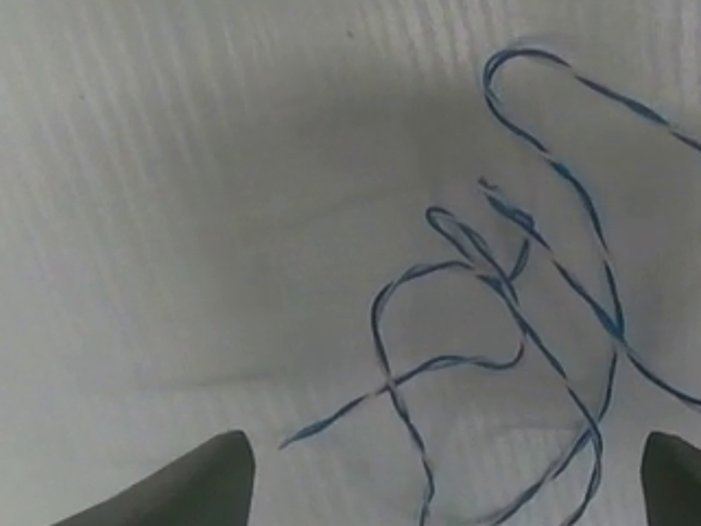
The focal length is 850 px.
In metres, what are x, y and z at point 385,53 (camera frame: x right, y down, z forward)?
(0.006, -0.035, 0.151)

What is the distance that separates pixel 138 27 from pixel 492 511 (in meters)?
0.115

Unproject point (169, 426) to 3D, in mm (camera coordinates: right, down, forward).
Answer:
(-38, 35, 185)

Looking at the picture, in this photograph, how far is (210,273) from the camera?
0.562 ft

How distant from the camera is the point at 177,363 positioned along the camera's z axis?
179 millimetres

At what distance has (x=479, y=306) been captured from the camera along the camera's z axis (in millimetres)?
160

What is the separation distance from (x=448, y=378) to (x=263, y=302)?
0.129 feet

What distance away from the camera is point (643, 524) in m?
0.166

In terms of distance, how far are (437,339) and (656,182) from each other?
50 millimetres

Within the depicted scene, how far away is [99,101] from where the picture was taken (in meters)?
0.166

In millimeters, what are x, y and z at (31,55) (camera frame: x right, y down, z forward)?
(-57, -37, 167)

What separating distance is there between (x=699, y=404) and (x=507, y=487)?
4.2cm

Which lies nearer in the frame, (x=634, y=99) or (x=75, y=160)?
(x=634, y=99)

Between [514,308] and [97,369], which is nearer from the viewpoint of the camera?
[514,308]

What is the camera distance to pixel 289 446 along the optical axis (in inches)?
7.06

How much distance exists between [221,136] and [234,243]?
0.020 meters

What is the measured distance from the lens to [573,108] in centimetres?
14.6

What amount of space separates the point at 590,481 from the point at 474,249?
0.054 metres

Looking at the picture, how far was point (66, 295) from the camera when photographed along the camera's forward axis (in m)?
0.180

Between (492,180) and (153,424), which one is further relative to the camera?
(153,424)

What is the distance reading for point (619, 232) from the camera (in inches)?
5.91
